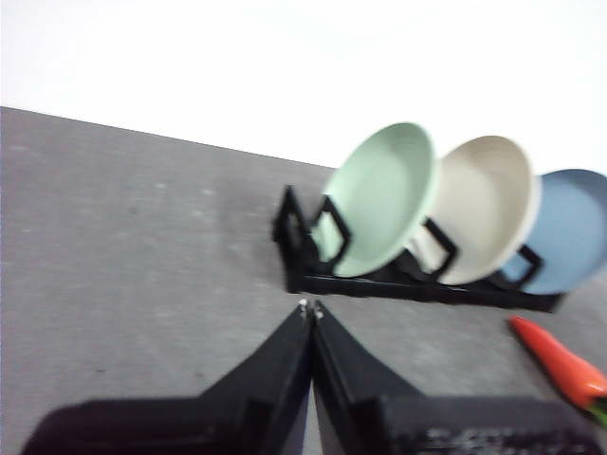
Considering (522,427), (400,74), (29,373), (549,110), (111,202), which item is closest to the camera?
(522,427)

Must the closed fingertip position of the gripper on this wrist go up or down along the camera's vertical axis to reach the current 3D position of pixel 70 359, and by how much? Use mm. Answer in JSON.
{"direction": "down", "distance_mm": 73}

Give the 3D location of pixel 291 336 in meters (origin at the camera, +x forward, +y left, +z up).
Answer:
(0.105, 0.005, -0.026)

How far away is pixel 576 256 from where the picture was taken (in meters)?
0.581

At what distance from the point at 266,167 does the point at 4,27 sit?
0.438 m

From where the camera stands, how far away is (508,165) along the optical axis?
52.6cm

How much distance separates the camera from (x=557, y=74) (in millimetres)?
871

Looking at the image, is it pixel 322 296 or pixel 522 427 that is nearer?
pixel 522 427

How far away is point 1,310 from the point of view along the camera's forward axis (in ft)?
1.138

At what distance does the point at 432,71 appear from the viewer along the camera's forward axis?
817 millimetres

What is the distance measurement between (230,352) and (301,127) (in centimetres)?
53.9

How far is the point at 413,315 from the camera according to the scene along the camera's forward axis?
51.4 centimetres

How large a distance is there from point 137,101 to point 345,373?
741 mm

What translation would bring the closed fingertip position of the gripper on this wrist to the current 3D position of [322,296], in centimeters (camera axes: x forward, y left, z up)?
(36.2, -1.4, -5.1)

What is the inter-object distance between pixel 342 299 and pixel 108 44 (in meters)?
0.533

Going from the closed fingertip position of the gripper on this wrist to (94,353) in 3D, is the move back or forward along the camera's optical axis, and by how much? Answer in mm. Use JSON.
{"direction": "forward", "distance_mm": 206}

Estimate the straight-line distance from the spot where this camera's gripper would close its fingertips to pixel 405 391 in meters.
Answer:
0.056

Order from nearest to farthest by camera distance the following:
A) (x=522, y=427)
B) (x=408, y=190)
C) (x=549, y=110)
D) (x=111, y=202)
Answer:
(x=522, y=427), (x=408, y=190), (x=111, y=202), (x=549, y=110)

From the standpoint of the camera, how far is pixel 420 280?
1.777 feet

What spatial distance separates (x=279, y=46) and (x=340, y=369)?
2.382 ft

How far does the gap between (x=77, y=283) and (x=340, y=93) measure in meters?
0.573

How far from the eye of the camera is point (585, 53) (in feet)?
2.805

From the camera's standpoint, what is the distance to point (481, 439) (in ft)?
0.171

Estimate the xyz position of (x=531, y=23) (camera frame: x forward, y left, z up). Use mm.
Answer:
(803, -410, 381)

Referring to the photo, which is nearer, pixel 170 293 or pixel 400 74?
pixel 170 293

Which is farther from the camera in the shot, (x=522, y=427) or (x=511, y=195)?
(x=511, y=195)

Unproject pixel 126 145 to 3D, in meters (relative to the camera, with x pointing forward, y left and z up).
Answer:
(0.684, 0.290, 0.131)
